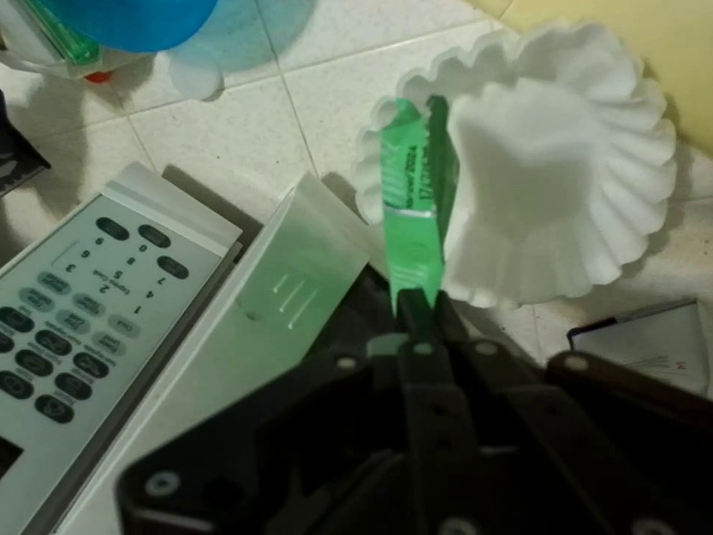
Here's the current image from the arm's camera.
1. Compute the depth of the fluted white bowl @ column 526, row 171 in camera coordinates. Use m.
around 0.292 m
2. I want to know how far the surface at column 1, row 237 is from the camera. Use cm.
around 42.8 cm
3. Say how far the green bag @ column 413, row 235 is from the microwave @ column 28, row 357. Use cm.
around 17.1 cm
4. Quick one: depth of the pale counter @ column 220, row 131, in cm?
around 32.0 cm
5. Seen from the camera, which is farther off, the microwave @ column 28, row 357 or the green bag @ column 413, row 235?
the microwave
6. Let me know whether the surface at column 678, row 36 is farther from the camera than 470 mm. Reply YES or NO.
NO
